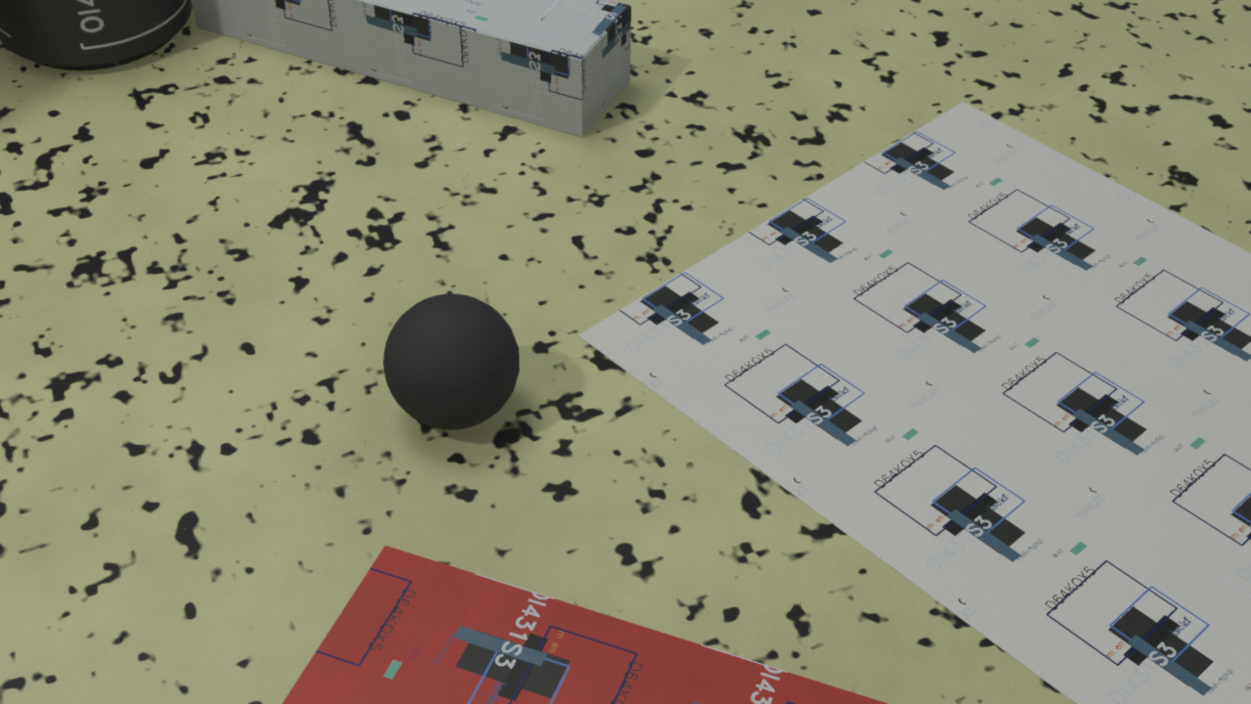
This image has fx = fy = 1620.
Question: How far from the surface at (424,143) is the ball near (452,362)?
(A) 3.5 in (B) 6.7 in
Answer: B

Question: How far is the ball near (452,362) from where the picture was taken?
(A) 4.3 in (B) 19.3 in (C) 9.1 in (D) 2.0 in
Answer: B

Question: Is the surface at (1192,288) more in the foreground than the surface at (1233,508)?
(A) No (B) Yes
Answer: A

Question: Estimate depth: the surface at (904,275).
(A) 39.0 in (B) 22.8 in (C) 114.3 in (D) 66.7 in
Answer: B

Question: What's the depth of the surface at (401,67) in this frame?
(A) 15.1 in (B) 5.1 in (C) 8.8 in (D) 25.9 in
Answer: D

Question: distance from camera to the surface at (1233,660)?
(A) 9.1 in (B) 17.9 in (C) 2.3 in (D) 4.6 in
Answer: B

Question: What distance separates the surface at (447,79) from the camera?
(A) 47.4 in (B) 25.6 in
Answer: B

